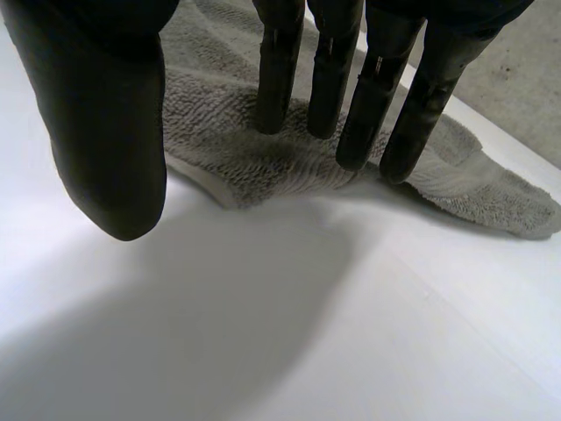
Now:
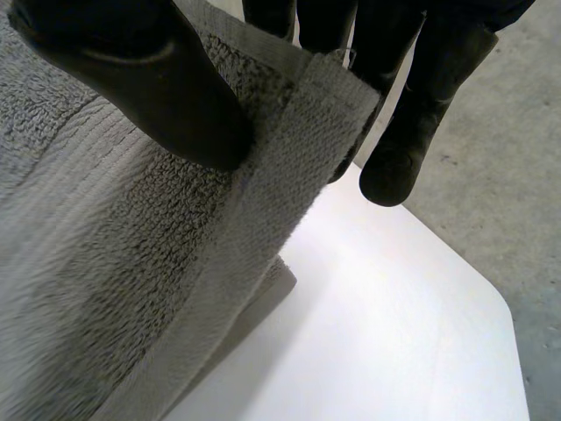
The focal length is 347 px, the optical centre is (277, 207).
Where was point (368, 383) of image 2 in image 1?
out of view
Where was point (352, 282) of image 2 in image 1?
out of view
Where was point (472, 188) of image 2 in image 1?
out of view
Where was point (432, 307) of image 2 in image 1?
out of view
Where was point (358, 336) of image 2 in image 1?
out of view
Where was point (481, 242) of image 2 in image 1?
out of view
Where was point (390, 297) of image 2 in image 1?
out of view
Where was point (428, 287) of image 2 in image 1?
out of view
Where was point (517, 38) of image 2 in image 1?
out of view
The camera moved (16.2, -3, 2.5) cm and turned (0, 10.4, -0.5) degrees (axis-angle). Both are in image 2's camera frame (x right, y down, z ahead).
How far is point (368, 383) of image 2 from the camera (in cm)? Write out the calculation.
Same point in image 1: out of view, so can't triangulate
Estimated depth ≈ 27.5 cm
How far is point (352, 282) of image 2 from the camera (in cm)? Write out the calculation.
Same point in image 1: out of view, so can't triangulate
Estimated depth ≈ 35.8 cm
